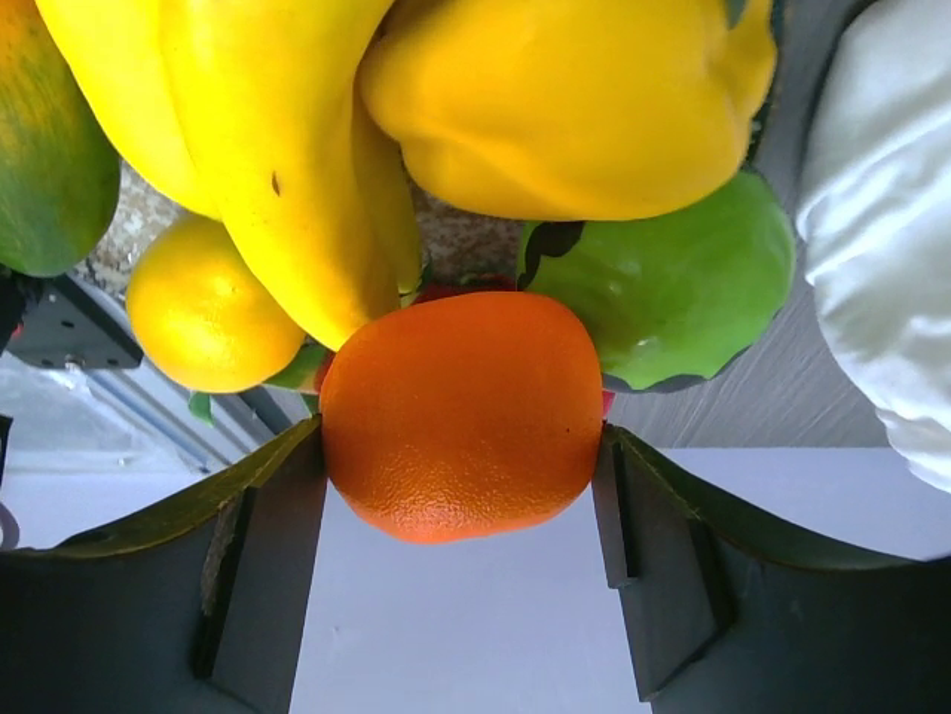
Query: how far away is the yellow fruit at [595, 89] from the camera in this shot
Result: 10.7 cm
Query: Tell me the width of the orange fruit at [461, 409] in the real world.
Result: 6.6 cm
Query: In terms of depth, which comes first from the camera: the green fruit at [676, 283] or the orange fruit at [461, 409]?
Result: The orange fruit
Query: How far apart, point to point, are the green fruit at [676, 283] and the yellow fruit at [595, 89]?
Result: 6.1 cm
